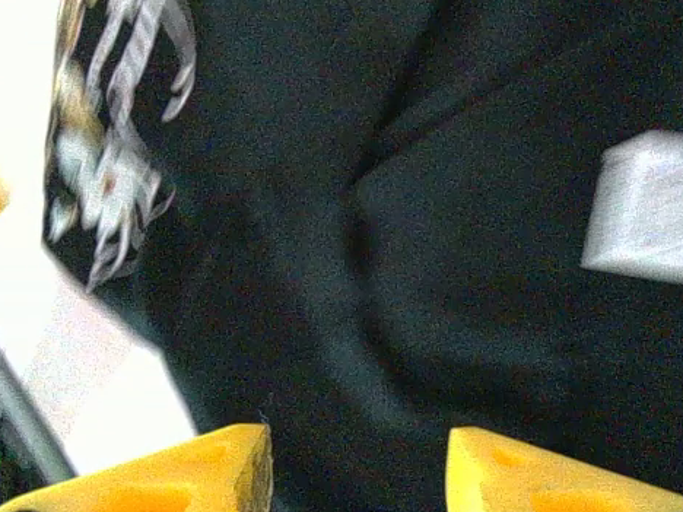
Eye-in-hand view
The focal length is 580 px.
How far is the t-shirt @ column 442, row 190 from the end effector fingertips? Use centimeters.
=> The fingertips are 7.9 centimeters from the t-shirt @ column 442, row 190.
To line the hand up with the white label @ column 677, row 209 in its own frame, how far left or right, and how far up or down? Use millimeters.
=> To center the white label @ column 677, row 209 on the tool axis, the gripper moves 70 millimeters right and 23 millimeters up.
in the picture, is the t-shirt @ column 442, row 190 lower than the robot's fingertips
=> No.
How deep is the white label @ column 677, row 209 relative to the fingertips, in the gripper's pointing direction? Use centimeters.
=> About 4.8 centimeters, forward only.
